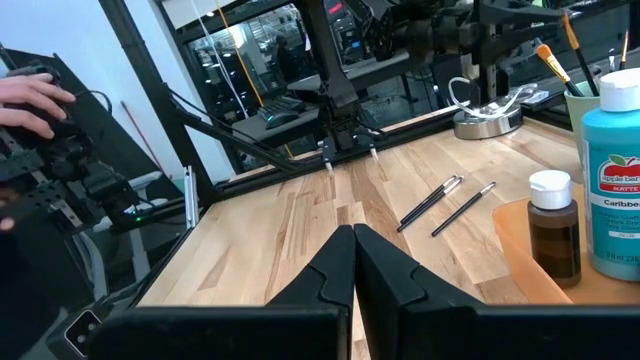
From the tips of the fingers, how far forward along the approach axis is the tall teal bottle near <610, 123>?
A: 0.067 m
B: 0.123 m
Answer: B
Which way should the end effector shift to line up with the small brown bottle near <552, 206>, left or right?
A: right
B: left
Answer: A
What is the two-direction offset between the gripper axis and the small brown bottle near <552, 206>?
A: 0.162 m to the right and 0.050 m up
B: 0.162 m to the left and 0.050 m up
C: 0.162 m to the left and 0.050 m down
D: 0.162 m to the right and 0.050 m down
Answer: D
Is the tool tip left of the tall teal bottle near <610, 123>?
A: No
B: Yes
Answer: B
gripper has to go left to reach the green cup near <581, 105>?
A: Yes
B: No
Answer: B
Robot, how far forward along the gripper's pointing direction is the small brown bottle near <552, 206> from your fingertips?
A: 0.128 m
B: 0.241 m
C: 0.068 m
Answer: A
